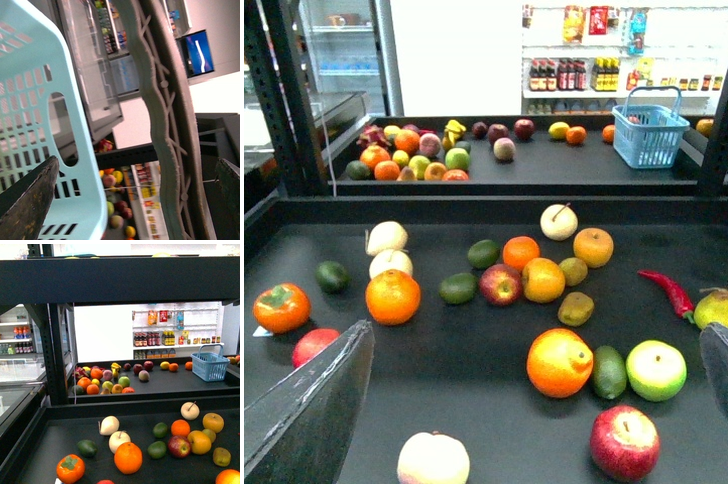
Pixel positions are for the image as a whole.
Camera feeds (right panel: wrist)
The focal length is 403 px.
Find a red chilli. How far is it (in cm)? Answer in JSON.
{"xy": [676, 293], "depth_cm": 76.3}
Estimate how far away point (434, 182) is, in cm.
113.5
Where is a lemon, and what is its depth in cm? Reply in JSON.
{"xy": [558, 131], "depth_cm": 168.1}
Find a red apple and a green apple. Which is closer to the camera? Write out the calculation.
Red apple: pixel (623, 442), depth ~ 46.6 cm
Green apple: pixel (655, 370), depth ~ 56.7 cm
Comparison: 46.6 < 56.7
Closer to the camera: red apple
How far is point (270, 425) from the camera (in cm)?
6.5
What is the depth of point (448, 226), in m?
1.029
